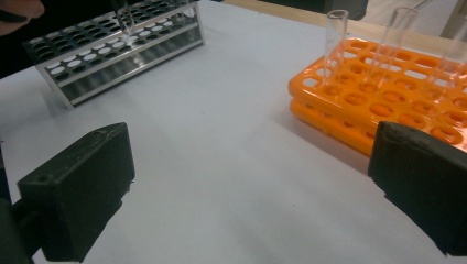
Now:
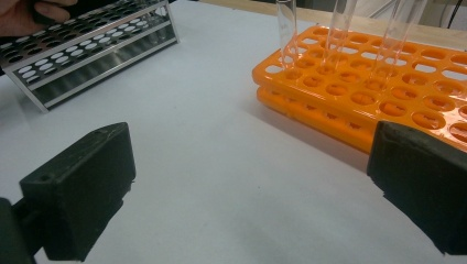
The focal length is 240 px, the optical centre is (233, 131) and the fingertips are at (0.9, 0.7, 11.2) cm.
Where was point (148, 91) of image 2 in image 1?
[173, 94]
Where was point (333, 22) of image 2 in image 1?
[383, 38]
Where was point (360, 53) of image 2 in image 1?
[403, 71]
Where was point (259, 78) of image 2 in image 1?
[294, 90]
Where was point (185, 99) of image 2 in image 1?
[212, 105]
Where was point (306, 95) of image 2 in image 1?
[343, 111]
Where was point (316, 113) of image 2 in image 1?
[354, 132]
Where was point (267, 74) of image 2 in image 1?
[304, 87]
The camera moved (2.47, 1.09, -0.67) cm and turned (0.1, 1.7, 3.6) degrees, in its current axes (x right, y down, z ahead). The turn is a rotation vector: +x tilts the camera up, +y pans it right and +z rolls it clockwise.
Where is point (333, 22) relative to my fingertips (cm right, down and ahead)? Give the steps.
Same point in image 1: (383, 38)
Lens distortion: small
Corrected for the turn = (383, 38) rotated by (-0.1, -1.7, -3.6) degrees = (367, 31)
Disparity in x = 367 − 333 = 34 px
Pixels from centre = 367 − 233 = 134 px
Depth = (focal length × move right − pixels from centre × move ahead) ÷ disparity = (240 × 2.47 − 134 × (-0.67)) ÷ 34 = (592.8 − (-89.78)) ÷ 34 = 682.58 ÷ 34 = 20.1 cm
Right of the camera = (x − centre x) × depth ÷ focal length = (333 − 233) × 20.1 ÷ 240 = 8.4 cm
Down from the camera = (y − centre y) × depth ÷ focal length = (22 − 131) × 20.1 ÷ 240 = -9.1 cm
Offset = (right, down, depth) − fingertips = (8.4, -9.1, 20.1) − (0.9, 0.7, 11.2) = (7.5, -9.8, 8.9) cm
Would the fingertips close on that exact spot? no
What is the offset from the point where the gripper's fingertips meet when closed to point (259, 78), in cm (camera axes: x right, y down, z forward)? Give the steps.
Same point in image 1: (294, 90)
Lens distortion: small
Corrected for the turn = (294, 90) rotated by (-0.1, -1.7, -3.6) degrees = (284, 87)
Disparity in x = 284 − 259 = 25 px
Pixels from centre = 284 − 233 = 51 px
Depth = (focal length × move right − pixels from centre × move ahead) ÷ disparity = (240 × 2.47 − 51 × (-0.67)) ÷ 25 = (592.8 − (-34.17)) ÷ 25 = 626.97 ÷ 25 = 25.1 cm
Right of the camera = (x − centre x) × depth ÷ focal length = (259 − 233) × 25.1 ÷ 240 = 2.7 cm
Down from the camera = (y − centre y) × depth ÷ focal length = (78 − 131) × 25.1 ÷ 240 = -5.5 cm
Offset = (right, down, depth) − fingertips = (2.7, -5.5, 25.1) − (0.9, 0.7, 11.2) = (1.8, -6.2, 13.9) cm
Would the fingertips close on that exact spot? no
